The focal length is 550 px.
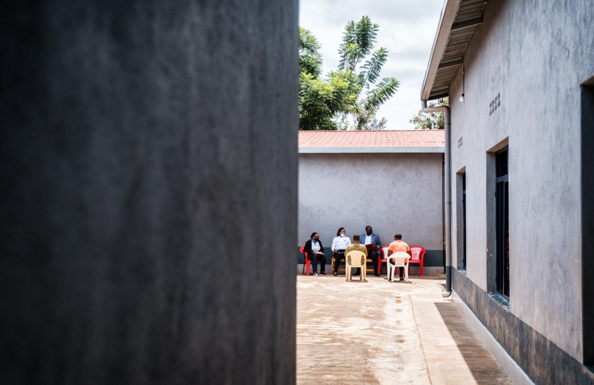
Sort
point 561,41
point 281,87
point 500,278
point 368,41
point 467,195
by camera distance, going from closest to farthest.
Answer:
point 281,87 < point 561,41 < point 500,278 < point 467,195 < point 368,41

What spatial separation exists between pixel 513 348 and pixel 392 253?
9251 millimetres

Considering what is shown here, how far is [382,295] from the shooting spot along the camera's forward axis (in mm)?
11250

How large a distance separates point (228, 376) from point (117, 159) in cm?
32

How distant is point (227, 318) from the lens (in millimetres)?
708

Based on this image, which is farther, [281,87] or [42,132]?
[281,87]

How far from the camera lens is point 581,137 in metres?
3.16

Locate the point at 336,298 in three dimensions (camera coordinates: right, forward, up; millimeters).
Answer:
(780, 10719, -2080)

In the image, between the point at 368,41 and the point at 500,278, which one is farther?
the point at 368,41

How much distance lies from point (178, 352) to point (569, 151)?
10.9ft

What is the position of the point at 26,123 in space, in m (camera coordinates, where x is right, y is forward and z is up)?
(-0.27, 0.55, 0.07)

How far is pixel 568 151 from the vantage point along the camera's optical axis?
11.2 feet

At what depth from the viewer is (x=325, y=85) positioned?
25562mm

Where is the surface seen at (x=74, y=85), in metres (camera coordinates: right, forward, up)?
(-0.23, 0.57, 0.11)

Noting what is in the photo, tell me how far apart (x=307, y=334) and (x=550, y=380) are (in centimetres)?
394

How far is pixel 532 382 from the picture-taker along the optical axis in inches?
169

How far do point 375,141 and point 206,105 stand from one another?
660 inches

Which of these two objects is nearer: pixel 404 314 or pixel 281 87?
pixel 281 87

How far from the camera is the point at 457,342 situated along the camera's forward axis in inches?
264

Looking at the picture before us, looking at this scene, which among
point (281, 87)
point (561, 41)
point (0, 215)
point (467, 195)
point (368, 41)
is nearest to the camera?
point (0, 215)

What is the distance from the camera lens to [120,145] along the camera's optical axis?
0.59 meters

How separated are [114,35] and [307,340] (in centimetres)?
674

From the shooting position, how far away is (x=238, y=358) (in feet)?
2.41
